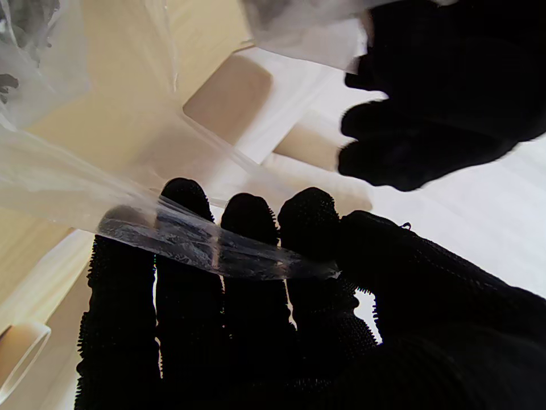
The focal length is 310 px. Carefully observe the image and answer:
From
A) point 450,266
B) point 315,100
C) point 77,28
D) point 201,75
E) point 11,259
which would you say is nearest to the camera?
point 450,266

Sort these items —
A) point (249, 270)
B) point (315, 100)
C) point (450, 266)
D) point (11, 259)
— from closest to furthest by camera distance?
point (450, 266)
point (249, 270)
point (11, 259)
point (315, 100)

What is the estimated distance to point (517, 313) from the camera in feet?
0.192

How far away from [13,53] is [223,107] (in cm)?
40.6

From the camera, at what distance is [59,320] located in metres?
0.488

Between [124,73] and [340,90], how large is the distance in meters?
0.462

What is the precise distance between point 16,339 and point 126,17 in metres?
0.466

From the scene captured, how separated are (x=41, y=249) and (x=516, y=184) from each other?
831 mm

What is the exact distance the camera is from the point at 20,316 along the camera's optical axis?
1.548ft

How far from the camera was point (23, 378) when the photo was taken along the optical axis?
45.9 centimetres

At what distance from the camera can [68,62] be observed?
0.273m

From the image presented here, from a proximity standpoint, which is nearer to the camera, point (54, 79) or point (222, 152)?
point (54, 79)

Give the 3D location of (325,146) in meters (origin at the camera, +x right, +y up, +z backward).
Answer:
(0.104, 0.116, -0.613)

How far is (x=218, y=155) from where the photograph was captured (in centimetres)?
56.9

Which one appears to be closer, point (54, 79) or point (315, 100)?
point (54, 79)

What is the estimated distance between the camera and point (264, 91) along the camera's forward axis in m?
0.641

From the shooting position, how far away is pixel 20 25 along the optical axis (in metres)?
0.221

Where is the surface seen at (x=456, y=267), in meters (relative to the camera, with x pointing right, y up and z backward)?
(0.043, -0.015, -0.070)

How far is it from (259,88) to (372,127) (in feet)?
1.767

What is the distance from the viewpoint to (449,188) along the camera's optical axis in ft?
1.920

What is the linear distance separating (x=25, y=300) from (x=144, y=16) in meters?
0.428

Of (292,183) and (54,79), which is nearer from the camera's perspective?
(54,79)

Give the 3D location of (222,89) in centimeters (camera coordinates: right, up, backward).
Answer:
(-9.9, 23.1, -63.1)
